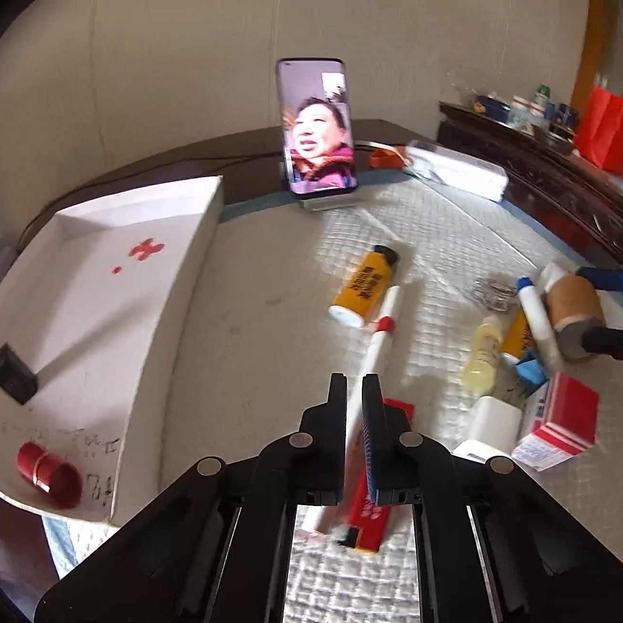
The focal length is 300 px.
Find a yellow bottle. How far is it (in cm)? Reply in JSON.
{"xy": [363, 288], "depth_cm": 19.9}
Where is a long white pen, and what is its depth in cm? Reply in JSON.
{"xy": [386, 317], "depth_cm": 18.8}
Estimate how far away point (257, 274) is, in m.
0.216
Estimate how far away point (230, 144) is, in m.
0.450
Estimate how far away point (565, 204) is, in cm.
53.6
